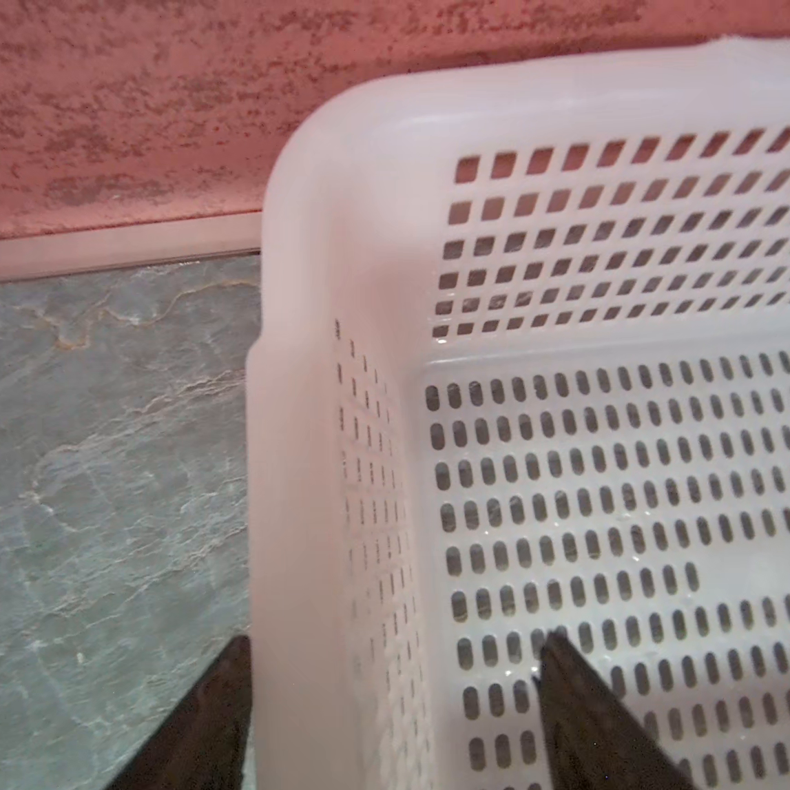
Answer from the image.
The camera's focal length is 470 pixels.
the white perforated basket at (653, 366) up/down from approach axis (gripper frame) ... 0.9 centimetres up.
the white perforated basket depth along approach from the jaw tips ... 12.5 centimetres.
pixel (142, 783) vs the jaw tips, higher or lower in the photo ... Lower.
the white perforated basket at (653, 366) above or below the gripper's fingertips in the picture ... Above.
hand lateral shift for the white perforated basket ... 11.7 centimetres to the right.
